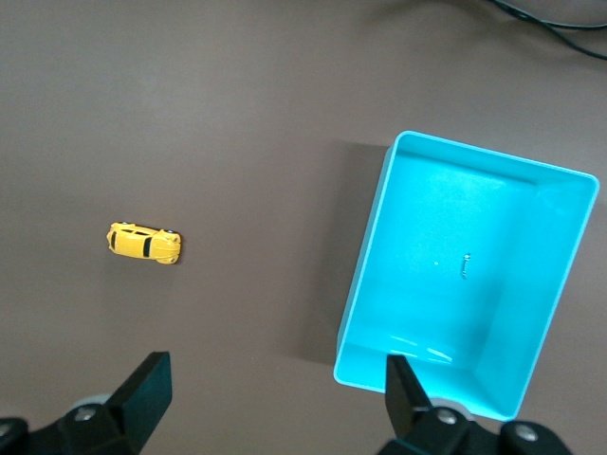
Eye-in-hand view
A gripper closing on the yellow beetle car at column 134, row 241 needs an opening of about 1.8in.
Looking through the camera, the yellow beetle car at column 134, row 241 is about 20.1in away.
The longest side of the yellow beetle car at column 134, row 241 is approximately 4.1in.
